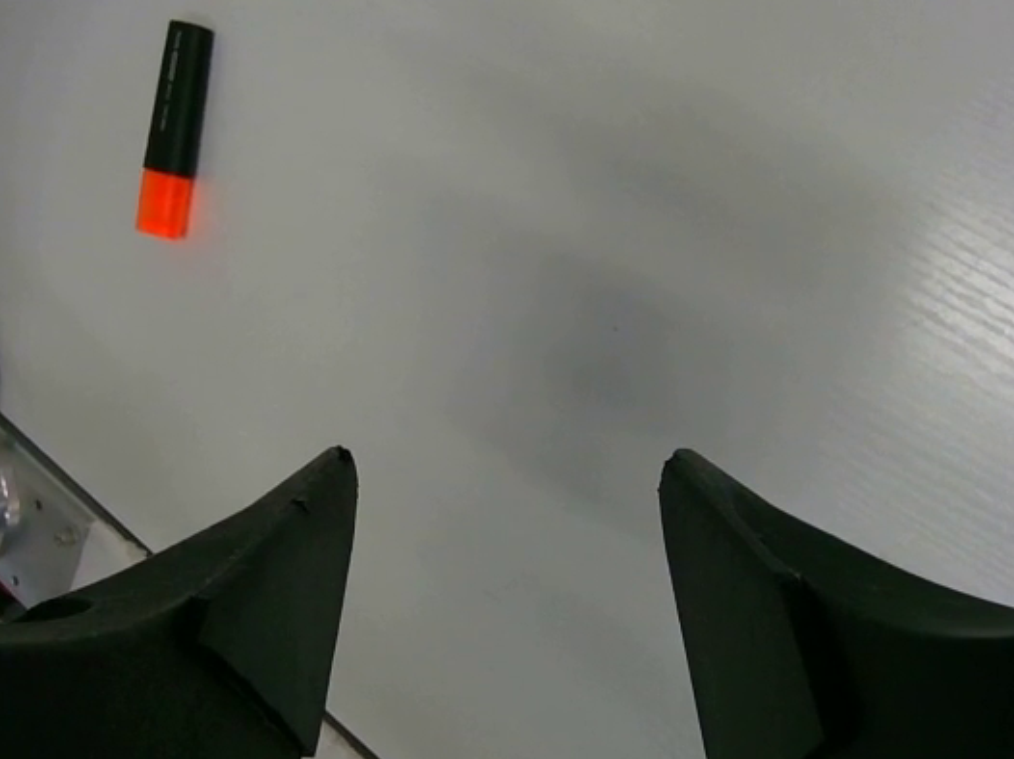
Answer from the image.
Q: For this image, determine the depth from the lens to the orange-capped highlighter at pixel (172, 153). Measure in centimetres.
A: 36.8 cm
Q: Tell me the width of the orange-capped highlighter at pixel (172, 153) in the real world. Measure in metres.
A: 0.024 m
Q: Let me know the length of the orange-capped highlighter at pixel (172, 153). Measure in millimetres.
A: 103 mm
